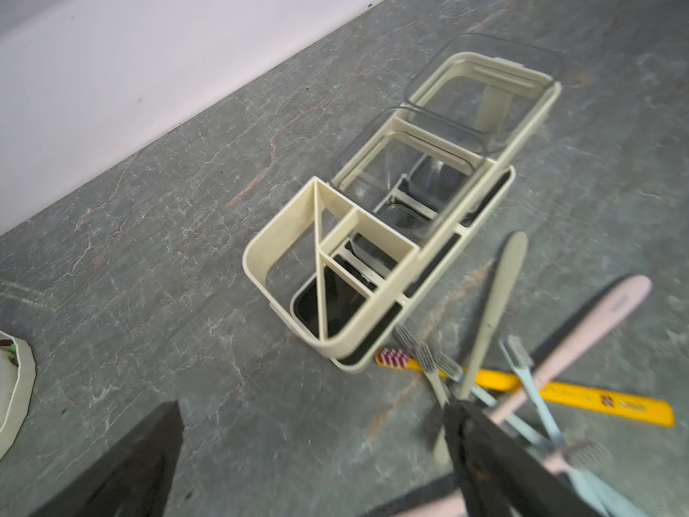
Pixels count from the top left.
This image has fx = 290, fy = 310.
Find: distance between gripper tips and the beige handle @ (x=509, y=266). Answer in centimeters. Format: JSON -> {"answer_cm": 22.3}
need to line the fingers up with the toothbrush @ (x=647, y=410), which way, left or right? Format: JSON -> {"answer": "right"}
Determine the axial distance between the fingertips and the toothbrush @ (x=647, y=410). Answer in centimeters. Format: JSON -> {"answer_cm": 5.6}
